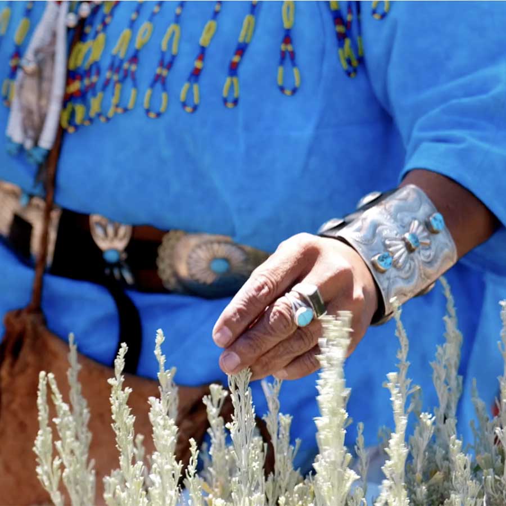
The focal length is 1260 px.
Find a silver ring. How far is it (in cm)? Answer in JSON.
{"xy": [311, 297], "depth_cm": 74.9}
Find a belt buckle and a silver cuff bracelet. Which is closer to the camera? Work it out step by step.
Belt buckle: at (204, 263), depth ≈ 101.5 cm
Silver cuff bracelet: at (401, 245), depth ≈ 82.4 cm
Comparison: 82.4 < 101.5
Closer to the camera: silver cuff bracelet
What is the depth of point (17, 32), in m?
1.06
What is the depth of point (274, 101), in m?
0.97
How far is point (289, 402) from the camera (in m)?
0.99
